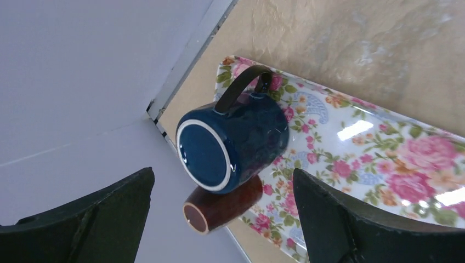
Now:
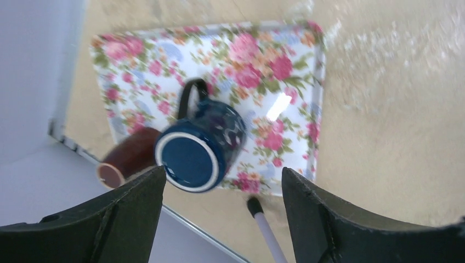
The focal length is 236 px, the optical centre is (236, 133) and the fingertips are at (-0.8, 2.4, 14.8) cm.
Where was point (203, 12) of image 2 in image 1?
[390, 83]
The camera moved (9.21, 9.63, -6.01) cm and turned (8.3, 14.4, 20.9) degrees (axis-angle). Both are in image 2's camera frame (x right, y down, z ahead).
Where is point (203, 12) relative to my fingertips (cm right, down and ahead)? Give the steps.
Match in image 1: (390, 83)
Lens distortion: small
Without the rotation = (390, 83) rotated by (-8.3, -14.4, -20.9) degrees = (296, 86)
Parallax in x = 296 - 203 = 93 px
Pixels from centre = 296 - 236 = 60 px
Depth = (focal length * move right - pixels from centre * move ahead) / parallax = (236 * 9.21 - 60 * (-6.01)) / 93 = (2173.56 - (-360.6)) / 93 = 2534.16 / 93 = 27.2 cm
Right of the camera ≈ -3.8 cm
Down from the camera ≈ -14.1 cm
From the fingertips = (right, down, depth) - fingertips = (-3.8, -14.1, 27.2) - (-0.8, 2.4, 14.8) = (-3.0, -16.5, 12.4) cm
Between the fingers? no
